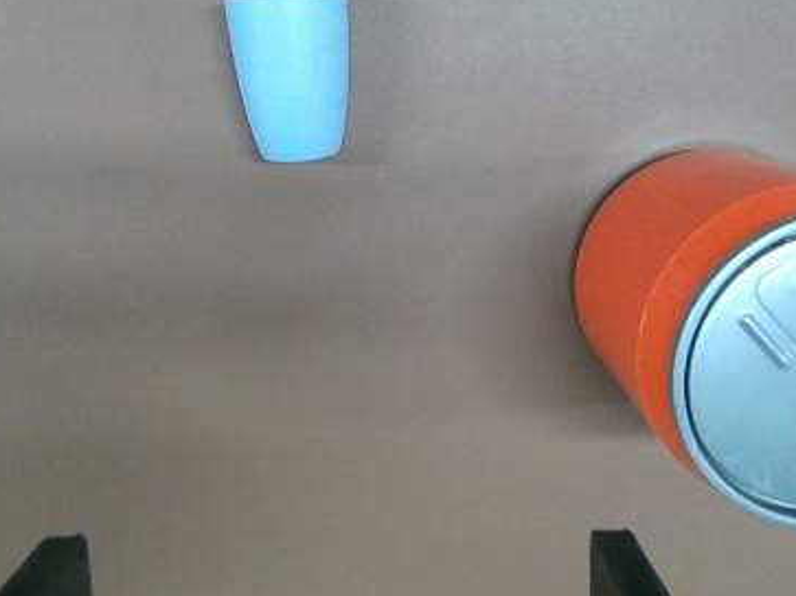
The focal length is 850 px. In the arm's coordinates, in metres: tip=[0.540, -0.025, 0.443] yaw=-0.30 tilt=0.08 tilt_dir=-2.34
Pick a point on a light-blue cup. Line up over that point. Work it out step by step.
Light-blue cup: at (288, 33)
Going straight down, the gripper lands at: (398, 202)
Gap right in the image ~ -0.062 m
Gap up in the image ~ 0.114 m
Image right, in the arm's axes = (cos(yaw), sin(yaw)) = (cos(-0.30), sin(-0.30)) = (0.955, -0.296)
Image up, in the arm's axes = (-sin(yaw), cos(yaw)) = (0.296, 0.955)
Move = gap right * image right + gap up * image up = -0.062 * (0.955, -0.296) + 0.114 * (0.296, 0.955) = (-0.025, 0.127) m
Goal = tip + move = (0.540, -0.025) + (-0.025, 0.127) = (0.515, 0.102) m
Length of the move = sqrt((-0.025)**2 + 0.127**2) = 0.129 m
Lined up before the move (within 0.02 m)? 0.129 >= 0.02, so no
